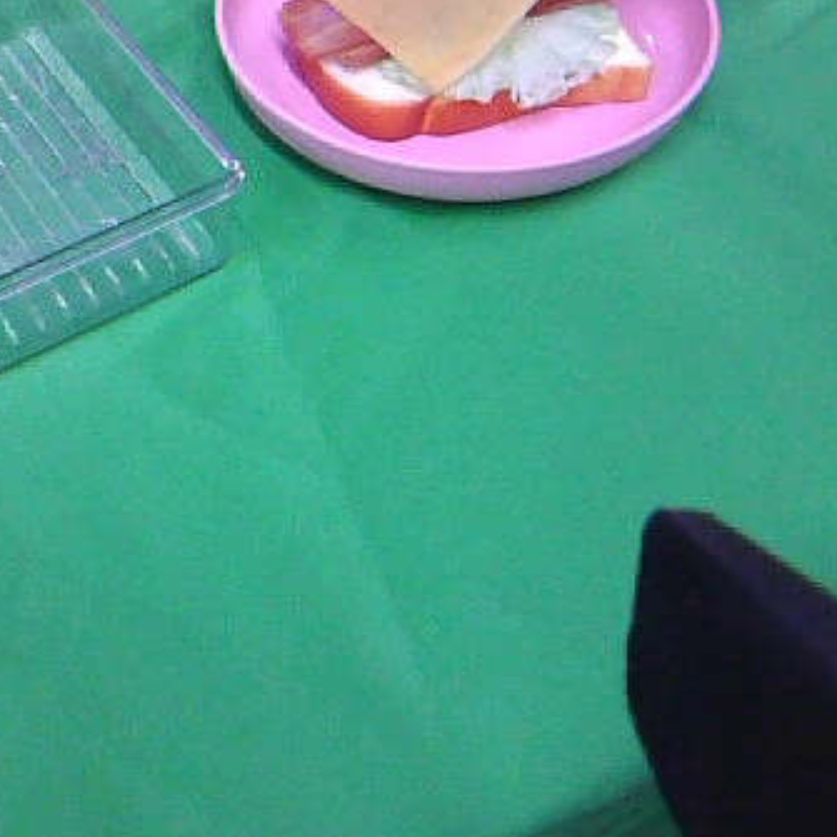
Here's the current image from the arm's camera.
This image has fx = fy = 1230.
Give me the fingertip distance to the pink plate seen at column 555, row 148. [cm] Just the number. 41.3
